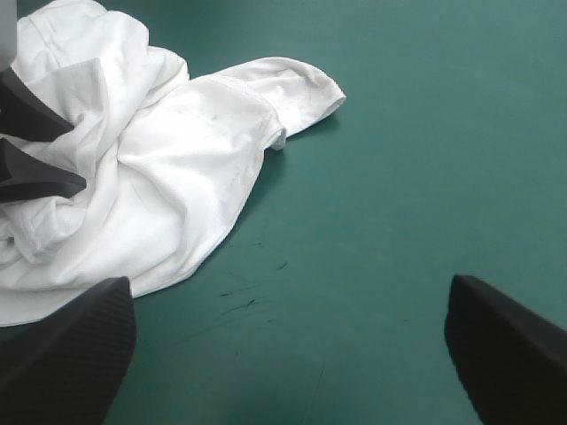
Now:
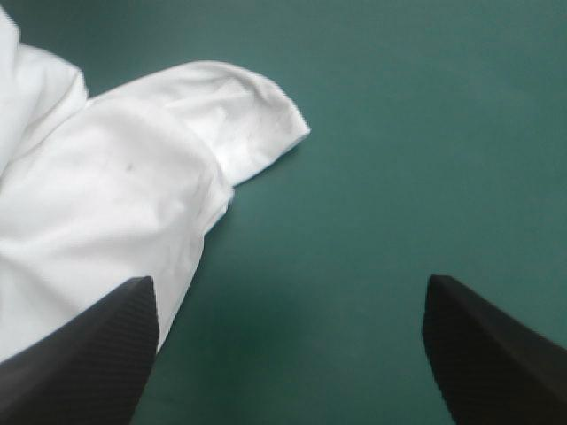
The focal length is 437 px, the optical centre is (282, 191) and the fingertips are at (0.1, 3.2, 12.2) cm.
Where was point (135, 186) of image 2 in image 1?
[217, 128]
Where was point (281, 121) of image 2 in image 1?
[324, 93]
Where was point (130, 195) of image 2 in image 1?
[213, 134]
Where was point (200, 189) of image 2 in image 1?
[263, 125]
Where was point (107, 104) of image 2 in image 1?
[203, 80]
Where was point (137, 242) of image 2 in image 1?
[217, 160]
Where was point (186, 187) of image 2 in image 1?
[253, 125]
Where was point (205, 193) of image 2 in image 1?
[266, 126]
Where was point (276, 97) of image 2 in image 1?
[321, 77]
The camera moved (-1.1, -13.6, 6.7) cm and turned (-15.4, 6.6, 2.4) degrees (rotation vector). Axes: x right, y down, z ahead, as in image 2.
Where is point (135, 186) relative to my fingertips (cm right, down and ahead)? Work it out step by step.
Same point in image 1: (217, 128)
Lens distortion: small
With the camera's turn undone = (217, 128) rotated by (15.4, -6.6, -2.4) degrees = (151, 1)
Shift in y = 1 - 186 = -185 px
Pixels from centre = 1 - 191 = -190 px
Depth = (focal length * move down - pixels from centre * move ahead) / shift = (437 * (-13.6) - (-190) * 6.7) / (-185) = (-5943.2 - (-1273)) / (-185) = -4670.2 / (-185) = 25.2 cm
Right of the camera = (x - centre x) * depth / focal length = (135 - 282) * 25.2 / 437 = -8.5 cm
Down from the camera = (y - centre y) * depth / focal length = (186 - 191) * 25.2 / 437 = -0.3 cm
Offset = (right, down, depth) - fingertips = (-8.5, -0.3, 25.2) - (0.1, 3.2, 12.2) = (-8.6, -3.5, 13.0) cm
Between the fingers? no
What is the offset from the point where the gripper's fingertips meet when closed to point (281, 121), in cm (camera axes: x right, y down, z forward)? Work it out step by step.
Same point in image 1: (324, 93)
Lens distortion: small
With the camera's turn undone = (324, 93) rotated by (15.4, -6.6, -2.4) degrees = (268, -42)
Shift in y = -42 - 121 = -163 px
Pixels from centre = -42 - 191 = -233 px
Depth = (focal length * move down - pixels from centre * move ahead) / shift = (437 * (-13.6) - (-233) * 6.7) / (-163) = (-5943.2 - (-1561.1)) / (-163) = -4382.1 / (-163) = 26.9 cm
Right of the camera = (x - centre x) * depth / focal length = (281 - 282) * 26.9 / 437 = -0.1 cm
Down from the camera = (y - centre y) * depth / focal length = (121 - 191) * 26.9 / 437 = -4.3 cm
Offset = (right, down, depth) - fingertips = (-0.1, -4.3, 26.9) - (0.1, 3.2, 12.2) = (-0.2, -7.5, 14.7) cm
Between the fingers? no
